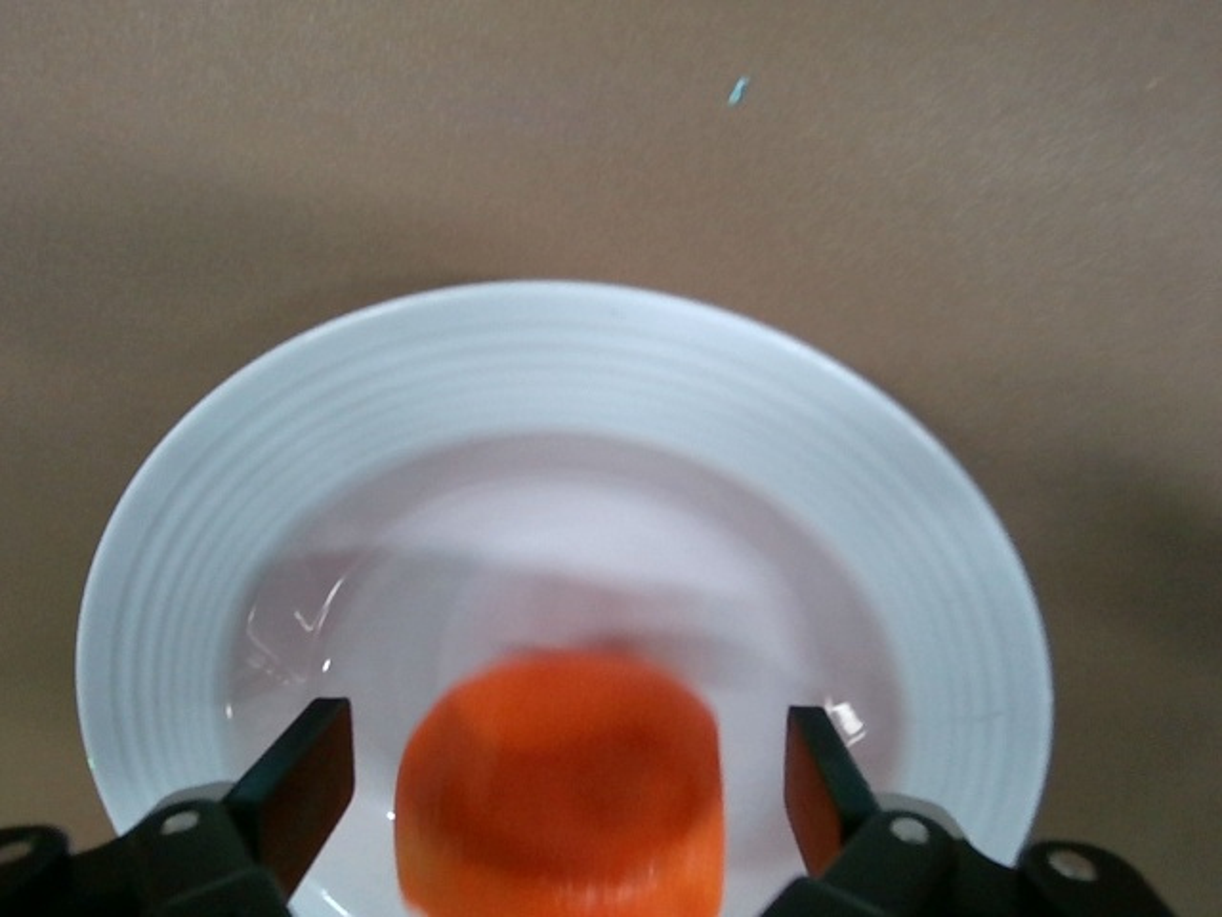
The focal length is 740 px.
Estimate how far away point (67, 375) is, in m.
0.177
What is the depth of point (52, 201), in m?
0.163
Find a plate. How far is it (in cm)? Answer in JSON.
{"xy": [455, 478], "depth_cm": 16.3}
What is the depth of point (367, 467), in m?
0.157
